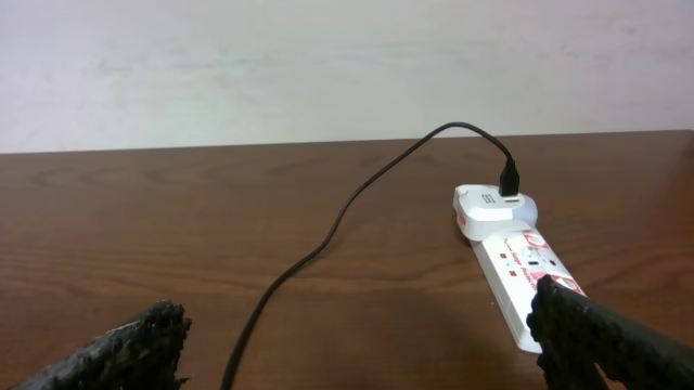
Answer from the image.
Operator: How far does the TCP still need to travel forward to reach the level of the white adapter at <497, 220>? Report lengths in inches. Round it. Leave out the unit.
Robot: 8
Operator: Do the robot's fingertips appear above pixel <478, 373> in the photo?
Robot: yes
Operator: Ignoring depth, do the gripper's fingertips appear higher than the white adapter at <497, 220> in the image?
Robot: no
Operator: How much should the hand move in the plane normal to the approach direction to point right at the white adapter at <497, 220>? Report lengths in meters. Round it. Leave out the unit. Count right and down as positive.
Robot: [+0.14, +0.08]
